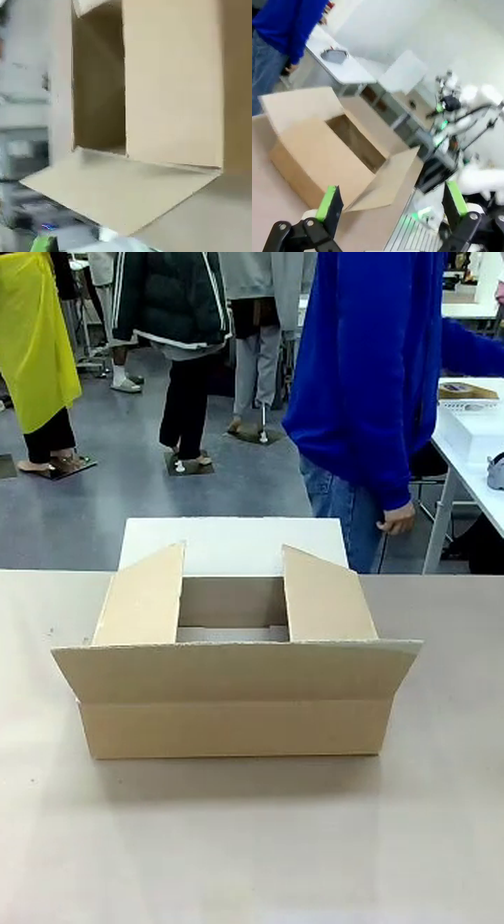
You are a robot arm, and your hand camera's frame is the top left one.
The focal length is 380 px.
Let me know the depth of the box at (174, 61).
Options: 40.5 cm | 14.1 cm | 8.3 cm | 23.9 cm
40.5 cm
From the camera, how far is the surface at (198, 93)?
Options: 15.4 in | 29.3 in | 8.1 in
15.4 in
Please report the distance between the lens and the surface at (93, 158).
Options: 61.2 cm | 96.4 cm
61.2 cm
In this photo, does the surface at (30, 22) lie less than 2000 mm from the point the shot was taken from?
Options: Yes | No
No
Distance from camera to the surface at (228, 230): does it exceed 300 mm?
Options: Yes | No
Yes
